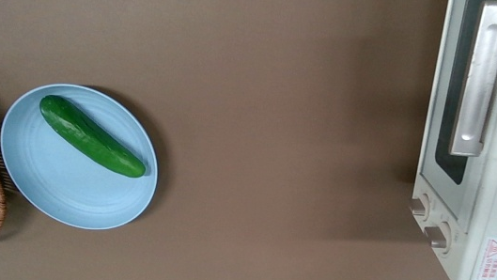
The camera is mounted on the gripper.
Can I get the width of the green cucumber? Measure in cm. Format: JSON
Answer:
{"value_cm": 4.3}
